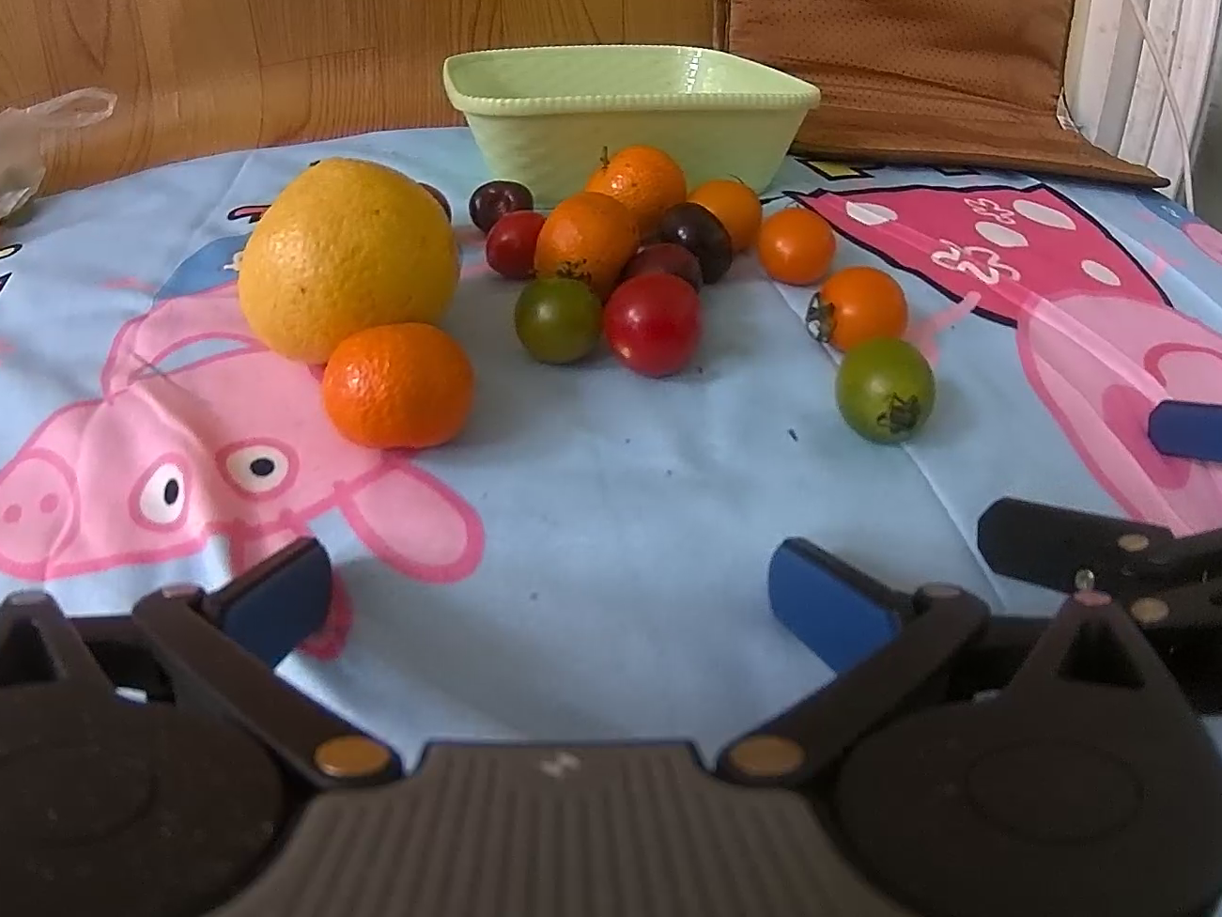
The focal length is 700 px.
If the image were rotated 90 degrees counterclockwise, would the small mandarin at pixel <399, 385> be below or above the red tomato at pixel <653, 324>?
below
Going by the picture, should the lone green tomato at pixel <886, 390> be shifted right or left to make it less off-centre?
left
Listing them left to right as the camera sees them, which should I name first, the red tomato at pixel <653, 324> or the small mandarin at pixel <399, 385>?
the small mandarin
